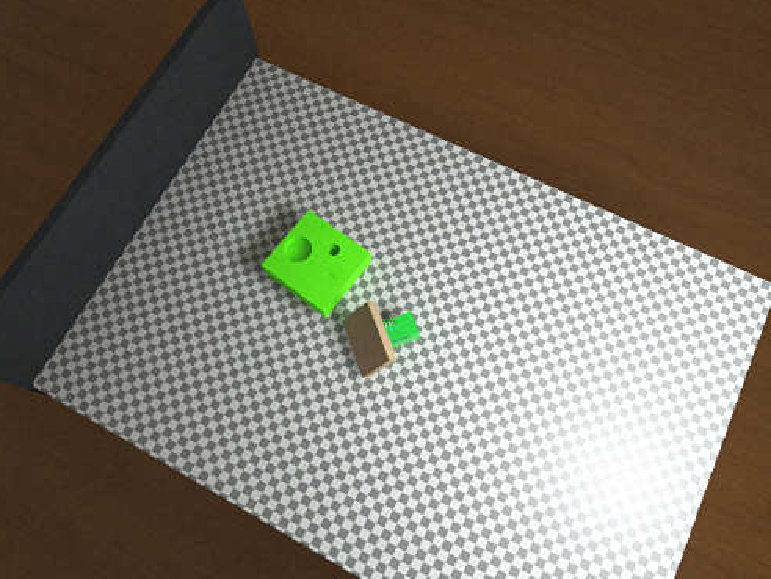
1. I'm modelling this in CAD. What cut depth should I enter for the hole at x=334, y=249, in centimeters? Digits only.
2.5
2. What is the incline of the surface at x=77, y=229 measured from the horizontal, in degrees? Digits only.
90
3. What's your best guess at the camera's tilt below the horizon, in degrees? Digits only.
72
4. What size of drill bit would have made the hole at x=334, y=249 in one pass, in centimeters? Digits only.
2.3
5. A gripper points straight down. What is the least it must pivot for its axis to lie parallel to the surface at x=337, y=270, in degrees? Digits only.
88
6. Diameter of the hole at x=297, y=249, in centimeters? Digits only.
5.3
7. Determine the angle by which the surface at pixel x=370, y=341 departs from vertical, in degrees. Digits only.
38
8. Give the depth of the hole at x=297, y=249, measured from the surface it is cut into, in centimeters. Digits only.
1.7
